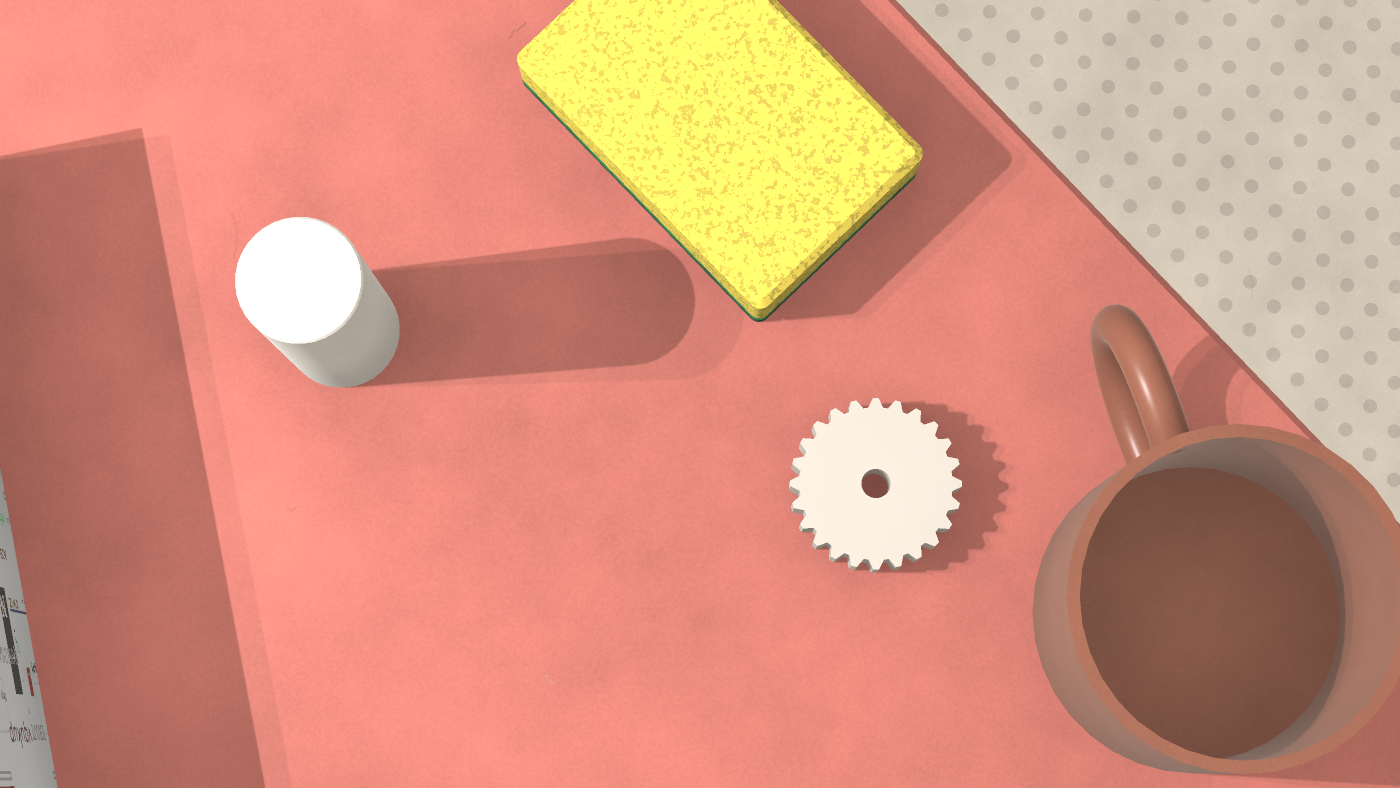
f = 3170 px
From the camera, how far is the sponge at (724, 132)?
(A) 4.1 in (B) 8.1 in (C) 15.9 in (D) 31.1 in
D
Is the cylinder at (317, 301) less than 16 in from the camera?
(A) Yes (B) No
B
Which is nearer to us in this shot, the gear at (884, 455) or point (1197, 293)?
(A) the gear at (884, 455) (B) point (1197, 293)
A
Estimate the distance between the camera and point (788, 113).
(A) 31.1 in (B) 20.2 in
A
Depth reading at point (842, 459)?
(A) 158.9 in (B) 92.4 in (C) 53.8 in (D) 31.3 in
D
Depth to the mug at (1216, 585), please.
(A) 31.5 in (B) 17.3 in
A
